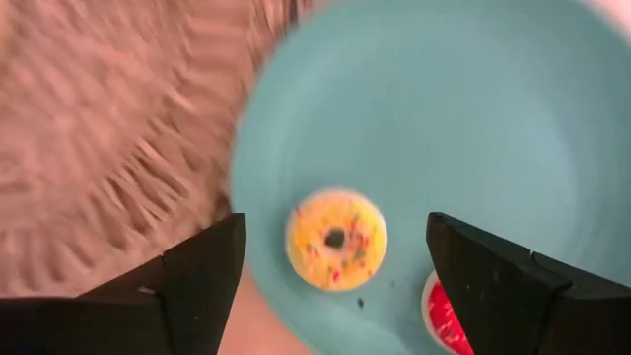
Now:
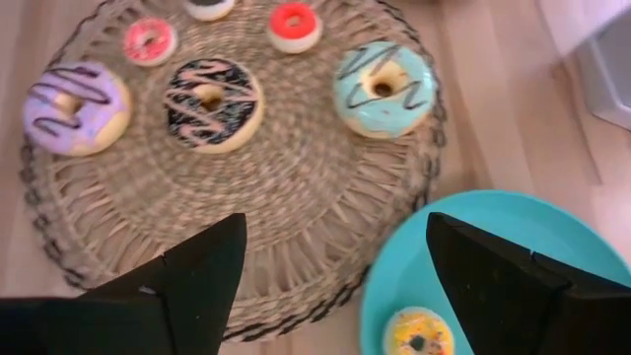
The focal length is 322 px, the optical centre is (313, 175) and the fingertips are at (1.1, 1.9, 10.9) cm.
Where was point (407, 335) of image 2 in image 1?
[313, 234]
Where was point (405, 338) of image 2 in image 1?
[311, 239]
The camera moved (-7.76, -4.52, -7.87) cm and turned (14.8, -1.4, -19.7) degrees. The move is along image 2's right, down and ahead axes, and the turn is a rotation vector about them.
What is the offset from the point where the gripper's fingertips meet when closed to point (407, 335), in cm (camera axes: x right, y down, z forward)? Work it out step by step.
Match in image 1: (313, 234)
Lens distortion: small
Without the rotation = (313, 234) rotated by (-14.8, 1.4, 19.7) degrees = (284, 322)
Parallax in x = 284 - 407 = -123 px
Pixels from centre = 284 - 313 = -29 px
Depth = (focal length × move right - pixels from centre × move ahead) / parallax = (322 × (-7.76) - (-29) × (-7.87)) / (-123) = (-2498.72 - 228.23) / (-123) = -2726.95 / (-123) = 22.2 cm
Right of the camera ≈ 6.6 cm
Down from the camera ≈ 11.2 cm
Offset = (right, down, depth) - fingertips = (6.6, 11.2, 22.2) - (1.1, 1.9, 10.9) = (5.5, 9.3, 11.3) cm
If I closed now, would that point be between the fingertips? no
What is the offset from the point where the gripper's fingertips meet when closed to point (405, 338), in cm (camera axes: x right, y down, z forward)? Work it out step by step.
Match in image 1: (311, 239)
Lens distortion: small
Without the rotation = (311, 239) rotated by (-14.8, 1.4, 19.7) degrees = (280, 327)
Parallax in x = 280 - 405 = -125 px
Pixels from centre = 280 - 313 = -33 px
Depth = (focal length × move right - pixels from centre × move ahead) / parallax = (322 × (-7.76) - (-33) × (-7.87)) / (-125) = (-2498.72 - 259.71) / (-125) = -2758.43 / (-125) = 22.1 cm
Right of the camera = (x - centre x) × depth / focal length = (405 - 313) × 22.1 / 322 = 6.3 cm
Down from the camera = (y - centre y) × depth / focal length = (338 - 175) × 22.1 / 322 = 11.2 cm
Offset = (right, down, depth) - fingertips = (6.3, 11.2, 22.1) - (1.1, 1.9, 10.9) = (5.2, 9.3, 11.2) cm
If I closed now, would that point be between the fingertips? no
